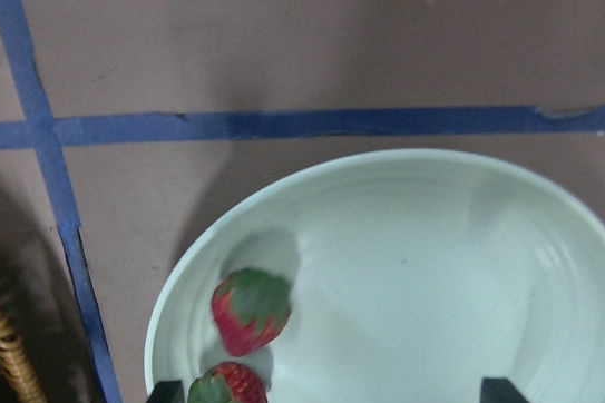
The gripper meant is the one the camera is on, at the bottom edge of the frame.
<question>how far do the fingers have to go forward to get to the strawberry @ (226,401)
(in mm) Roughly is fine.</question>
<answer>48</answer>
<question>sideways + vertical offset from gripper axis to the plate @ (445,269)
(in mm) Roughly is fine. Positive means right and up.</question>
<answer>[47, 26]</answer>
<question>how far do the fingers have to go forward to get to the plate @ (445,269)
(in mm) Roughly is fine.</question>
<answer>56</answer>
